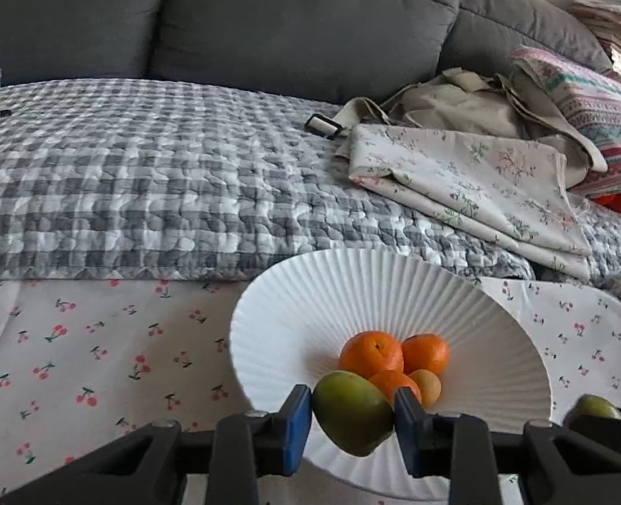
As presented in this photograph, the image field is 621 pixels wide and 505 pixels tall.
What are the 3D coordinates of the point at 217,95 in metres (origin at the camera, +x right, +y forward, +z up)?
(-0.158, 0.658, 0.264)

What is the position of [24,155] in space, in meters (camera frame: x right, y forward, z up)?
(-0.277, 0.328, 0.100)

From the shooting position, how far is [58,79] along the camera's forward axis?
0.66 m

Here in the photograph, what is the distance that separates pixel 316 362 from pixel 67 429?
165 millimetres

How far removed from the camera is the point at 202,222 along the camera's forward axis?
0.33 m

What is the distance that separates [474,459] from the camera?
72 millimetres

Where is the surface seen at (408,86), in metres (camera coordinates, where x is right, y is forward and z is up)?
(0.178, 0.739, 0.320)

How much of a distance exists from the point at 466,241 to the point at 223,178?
24.1cm

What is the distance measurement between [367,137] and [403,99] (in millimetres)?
272

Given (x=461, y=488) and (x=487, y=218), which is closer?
(x=461, y=488)

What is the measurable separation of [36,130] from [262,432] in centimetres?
46.0

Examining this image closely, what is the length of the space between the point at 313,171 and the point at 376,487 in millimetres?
312

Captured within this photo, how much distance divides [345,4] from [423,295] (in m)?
0.65

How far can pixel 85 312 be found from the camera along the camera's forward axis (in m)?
0.28

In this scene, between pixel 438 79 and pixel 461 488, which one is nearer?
pixel 461 488

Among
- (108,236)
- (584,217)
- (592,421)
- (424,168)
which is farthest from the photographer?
(584,217)

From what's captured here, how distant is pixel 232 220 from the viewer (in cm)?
34.1

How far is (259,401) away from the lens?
20.0 centimetres

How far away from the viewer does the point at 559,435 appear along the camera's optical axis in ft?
0.25

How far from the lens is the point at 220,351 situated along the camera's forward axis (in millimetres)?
272

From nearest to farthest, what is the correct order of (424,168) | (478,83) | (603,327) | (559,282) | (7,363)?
(7,363)
(603,327)
(559,282)
(424,168)
(478,83)

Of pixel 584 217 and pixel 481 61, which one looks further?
pixel 481 61

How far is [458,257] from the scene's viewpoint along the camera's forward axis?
0.38 m
